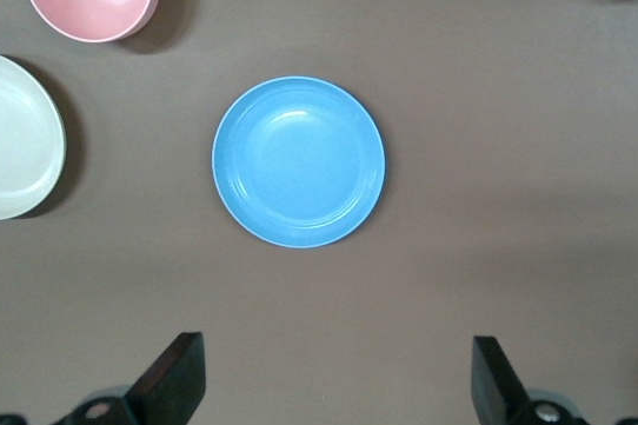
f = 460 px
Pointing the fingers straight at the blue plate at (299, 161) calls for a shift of 7.2 cm left and 3.8 cm up.
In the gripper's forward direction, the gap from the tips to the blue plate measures 38.2 cm.
